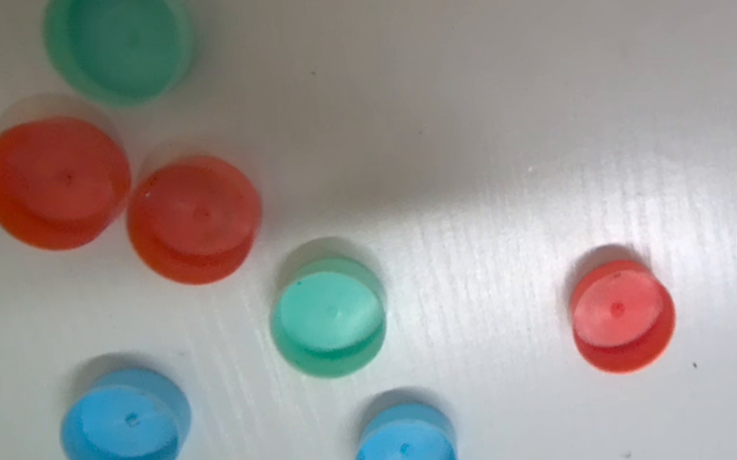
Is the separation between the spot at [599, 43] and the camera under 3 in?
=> No.
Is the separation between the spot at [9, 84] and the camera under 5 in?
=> No.
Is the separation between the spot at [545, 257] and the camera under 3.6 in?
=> No.
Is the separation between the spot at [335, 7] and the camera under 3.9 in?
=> No.
